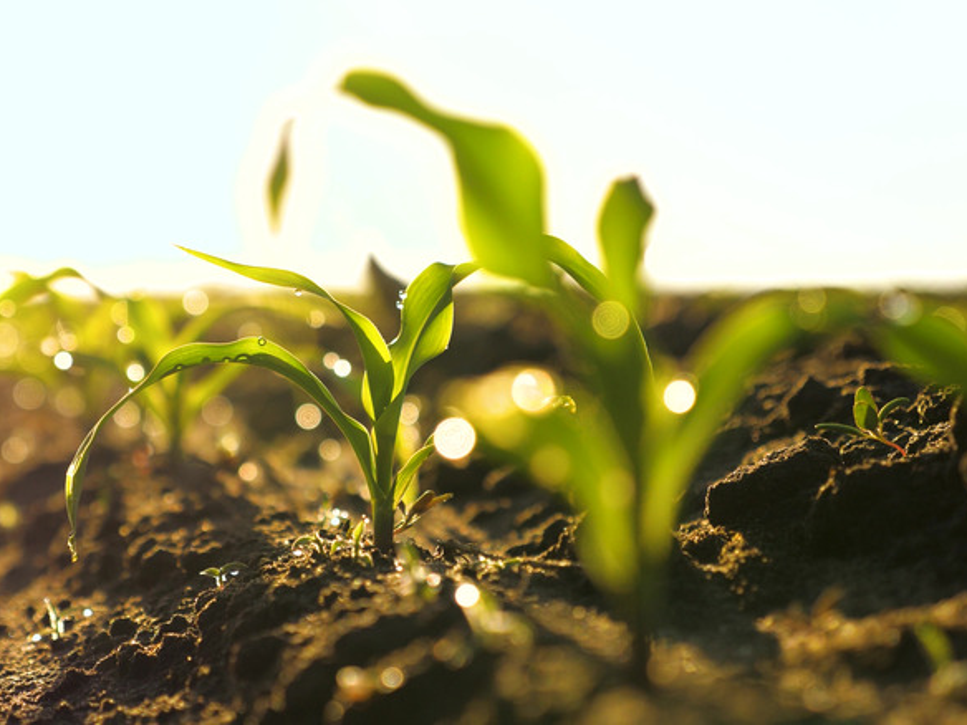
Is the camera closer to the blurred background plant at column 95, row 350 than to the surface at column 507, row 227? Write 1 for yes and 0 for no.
0
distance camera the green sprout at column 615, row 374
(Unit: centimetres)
approximately 23.3 centimetres
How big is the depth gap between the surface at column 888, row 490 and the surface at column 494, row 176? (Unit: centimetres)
approximately 6.3 centimetres
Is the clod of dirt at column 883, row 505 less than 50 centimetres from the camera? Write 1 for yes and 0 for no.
1
